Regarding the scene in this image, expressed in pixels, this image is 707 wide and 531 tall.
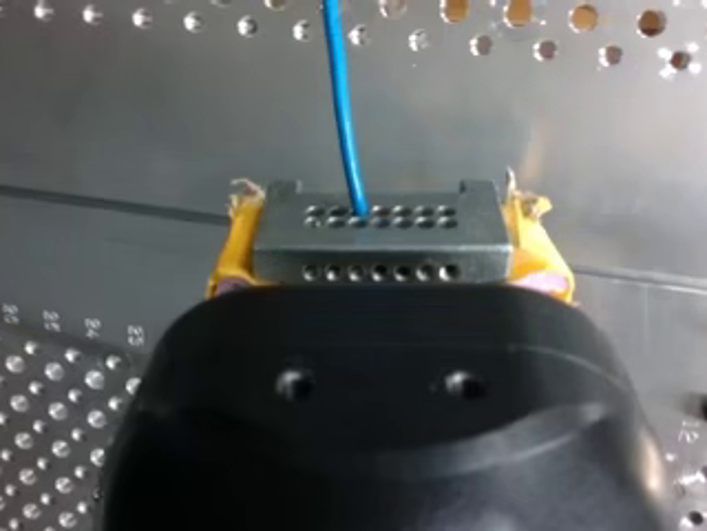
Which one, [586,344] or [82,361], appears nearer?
[586,344]

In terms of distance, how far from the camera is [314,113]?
234mm

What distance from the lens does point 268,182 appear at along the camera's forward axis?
24.5 cm

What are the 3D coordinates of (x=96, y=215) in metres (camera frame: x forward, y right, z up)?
(0.268, -0.104, 0.020)

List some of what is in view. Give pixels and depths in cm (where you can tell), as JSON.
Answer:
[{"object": "blue cable", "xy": [341, 100]}, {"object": "grey connector", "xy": [378, 235], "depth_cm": 12.2}]

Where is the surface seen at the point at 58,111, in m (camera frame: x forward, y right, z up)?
(0.258, -0.114, 0.059)

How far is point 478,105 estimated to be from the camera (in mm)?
221

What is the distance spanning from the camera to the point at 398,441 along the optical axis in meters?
0.068

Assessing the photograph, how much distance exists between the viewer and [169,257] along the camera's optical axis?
0.875 feet

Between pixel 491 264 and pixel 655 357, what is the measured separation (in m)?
0.142

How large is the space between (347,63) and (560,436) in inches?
7.11

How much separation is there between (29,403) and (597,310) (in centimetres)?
25.1

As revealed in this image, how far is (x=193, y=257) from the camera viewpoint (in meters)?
0.264

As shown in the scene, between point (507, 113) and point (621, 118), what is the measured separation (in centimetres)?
3.6

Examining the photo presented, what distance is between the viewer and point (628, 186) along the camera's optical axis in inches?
8.59

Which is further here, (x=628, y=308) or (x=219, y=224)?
(x=219, y=224)

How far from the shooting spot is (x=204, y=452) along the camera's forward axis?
7.1 cm

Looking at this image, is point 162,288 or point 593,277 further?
point 162,288
